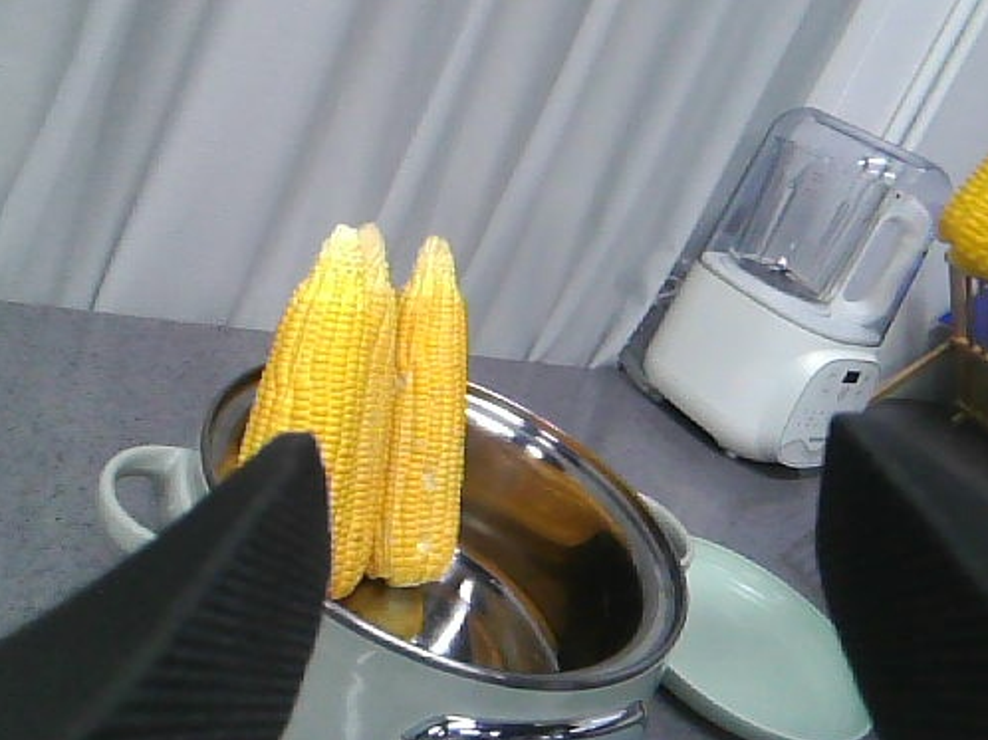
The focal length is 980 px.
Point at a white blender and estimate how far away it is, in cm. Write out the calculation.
Pixel: (768, 334)
Edge pixels: (718, 444), (885, 144)
Apparent span = sqrt((885 - 718)**2 + (444 - 144)**2) = 343 px
True span ~ 36.2 cm
Depth = focal length * true span / apparent span = 980 * 36.2 / 343 = 103.4 cm
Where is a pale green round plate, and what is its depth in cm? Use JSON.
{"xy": [760, 665], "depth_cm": 68.8}
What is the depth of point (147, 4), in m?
0.675
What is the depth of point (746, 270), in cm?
106.8
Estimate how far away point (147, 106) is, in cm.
71.0
